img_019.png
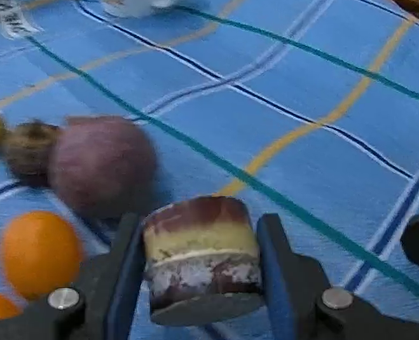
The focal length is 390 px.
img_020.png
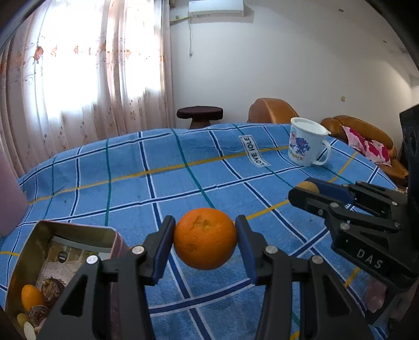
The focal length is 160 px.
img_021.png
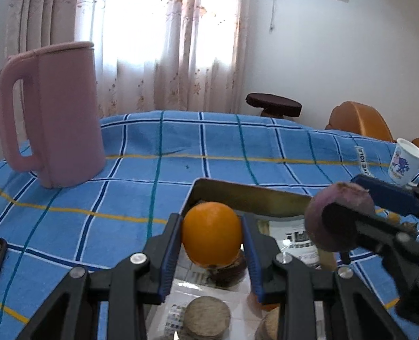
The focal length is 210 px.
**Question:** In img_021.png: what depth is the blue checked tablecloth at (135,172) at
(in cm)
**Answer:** 32.1 centimetres

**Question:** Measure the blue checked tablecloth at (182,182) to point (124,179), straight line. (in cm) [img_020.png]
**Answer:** 11.5 centimetres

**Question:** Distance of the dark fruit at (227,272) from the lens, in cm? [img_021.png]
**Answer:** 16.7 centimetres

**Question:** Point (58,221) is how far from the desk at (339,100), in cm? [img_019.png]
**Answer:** 21.4 centimetres

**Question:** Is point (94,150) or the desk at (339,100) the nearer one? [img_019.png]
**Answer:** point (94,150)

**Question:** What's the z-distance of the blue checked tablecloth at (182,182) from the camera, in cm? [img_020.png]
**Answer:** 27.1 centimetres

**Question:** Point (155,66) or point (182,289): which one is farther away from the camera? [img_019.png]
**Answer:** point (155,66)

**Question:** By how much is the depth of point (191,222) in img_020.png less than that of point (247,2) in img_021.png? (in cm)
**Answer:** 169.0 centimetres

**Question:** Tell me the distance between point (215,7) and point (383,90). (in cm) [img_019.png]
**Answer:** 19.3 centimetres

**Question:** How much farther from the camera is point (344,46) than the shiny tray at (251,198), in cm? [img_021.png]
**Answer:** 147.0 centimetres

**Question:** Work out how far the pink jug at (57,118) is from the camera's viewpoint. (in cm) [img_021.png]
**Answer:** 22.6 centimetres

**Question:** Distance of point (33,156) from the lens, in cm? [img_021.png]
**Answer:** 22.3 centimetres

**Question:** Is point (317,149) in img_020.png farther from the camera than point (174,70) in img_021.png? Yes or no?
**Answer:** no

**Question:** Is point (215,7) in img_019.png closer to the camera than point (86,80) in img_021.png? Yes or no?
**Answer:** no

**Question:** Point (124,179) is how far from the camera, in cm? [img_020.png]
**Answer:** 27.6 centimetres

